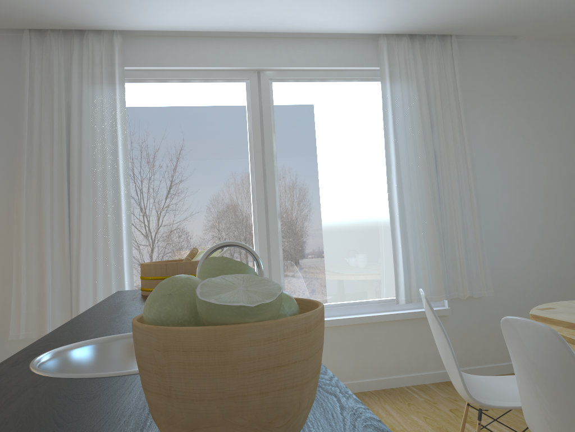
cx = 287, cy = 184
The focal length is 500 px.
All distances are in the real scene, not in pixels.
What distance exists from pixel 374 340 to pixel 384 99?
73.1 inches

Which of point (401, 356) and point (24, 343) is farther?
point (401, 356)

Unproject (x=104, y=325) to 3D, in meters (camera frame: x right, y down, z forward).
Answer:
(-0.52, 0.40, 1.40)

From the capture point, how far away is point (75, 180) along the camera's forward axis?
133 inches

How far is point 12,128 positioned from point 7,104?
17cm

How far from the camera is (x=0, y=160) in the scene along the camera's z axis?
3.40m

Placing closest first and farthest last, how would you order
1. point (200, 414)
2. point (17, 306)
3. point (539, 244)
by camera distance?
point (200, 414), point (17, 306), point (539, 244)

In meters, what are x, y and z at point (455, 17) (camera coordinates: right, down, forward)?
(1.25, -1.24, 3.70)

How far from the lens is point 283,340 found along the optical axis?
458 mm

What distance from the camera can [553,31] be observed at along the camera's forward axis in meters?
4.09

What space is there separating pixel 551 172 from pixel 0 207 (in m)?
4.23

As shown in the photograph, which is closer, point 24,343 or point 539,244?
point 24,343

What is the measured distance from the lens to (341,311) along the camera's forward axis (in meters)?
3.76

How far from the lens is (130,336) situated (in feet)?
3.99

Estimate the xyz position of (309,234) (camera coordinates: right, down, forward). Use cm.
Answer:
(17, 39, 382)

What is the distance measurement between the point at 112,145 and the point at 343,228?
71.8 inches

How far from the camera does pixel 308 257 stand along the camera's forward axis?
3.80 metres

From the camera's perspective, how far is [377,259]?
390 centimetres

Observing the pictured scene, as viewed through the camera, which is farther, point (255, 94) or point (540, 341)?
point (255, 94)

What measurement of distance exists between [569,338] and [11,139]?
347 cm

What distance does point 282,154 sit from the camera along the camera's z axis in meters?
3.86

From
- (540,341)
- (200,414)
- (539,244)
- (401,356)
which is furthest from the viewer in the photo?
(539,244)

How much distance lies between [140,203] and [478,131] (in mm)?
2732
